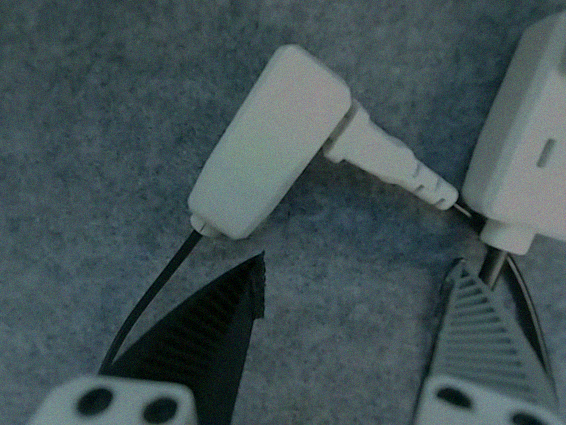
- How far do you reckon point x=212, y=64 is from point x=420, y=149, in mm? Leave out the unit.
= 69
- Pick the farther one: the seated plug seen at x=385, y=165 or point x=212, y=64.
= point x=212, y=64
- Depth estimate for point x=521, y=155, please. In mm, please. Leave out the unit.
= 97
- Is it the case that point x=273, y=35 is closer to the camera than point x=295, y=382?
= Yes
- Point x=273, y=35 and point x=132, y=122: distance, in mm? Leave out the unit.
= 55
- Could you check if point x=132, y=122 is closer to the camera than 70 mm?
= No
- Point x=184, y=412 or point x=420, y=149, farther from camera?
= point x=420, y=149
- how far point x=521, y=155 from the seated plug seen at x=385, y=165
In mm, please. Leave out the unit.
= 32
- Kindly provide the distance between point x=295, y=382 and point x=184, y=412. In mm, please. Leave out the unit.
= 87
